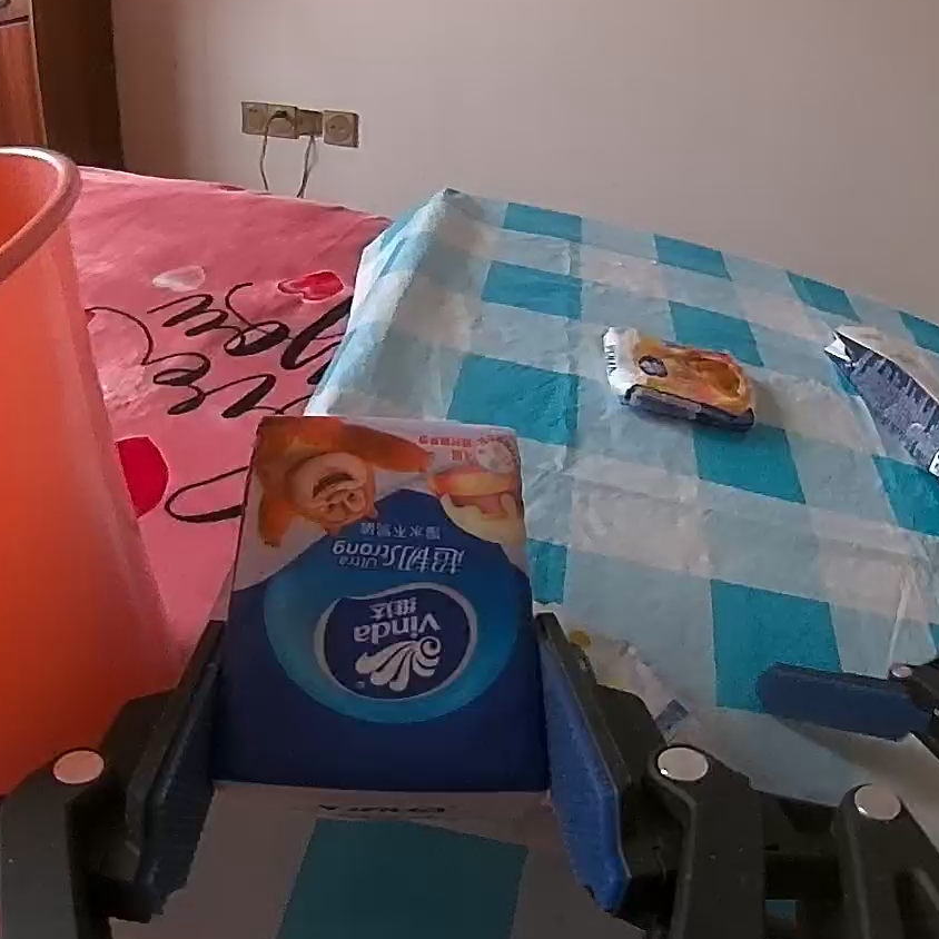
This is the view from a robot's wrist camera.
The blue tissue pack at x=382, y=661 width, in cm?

5 cm.

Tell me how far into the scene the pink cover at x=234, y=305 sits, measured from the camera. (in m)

0.56 m.

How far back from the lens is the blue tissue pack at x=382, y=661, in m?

0.10 m.

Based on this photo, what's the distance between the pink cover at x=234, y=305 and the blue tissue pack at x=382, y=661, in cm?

50 cm.

